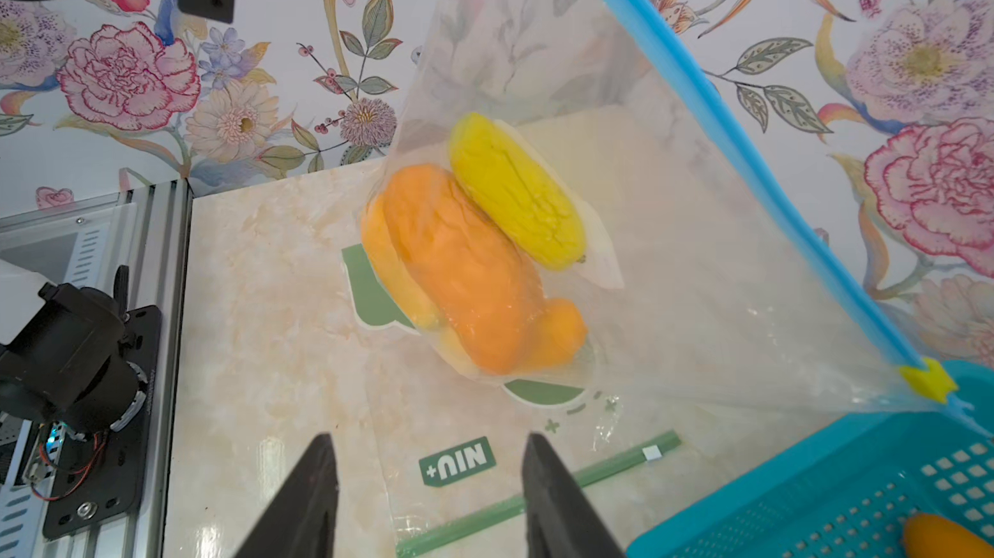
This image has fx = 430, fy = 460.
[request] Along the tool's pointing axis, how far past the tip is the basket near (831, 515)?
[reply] approx. 15.2 cm
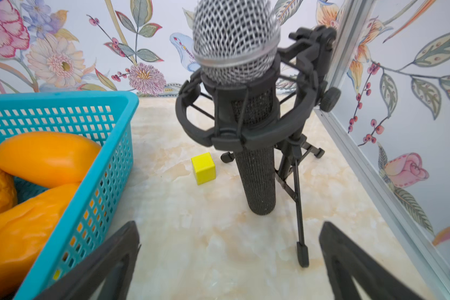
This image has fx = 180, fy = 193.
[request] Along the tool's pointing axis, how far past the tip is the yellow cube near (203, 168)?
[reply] approx. 14.6 cm
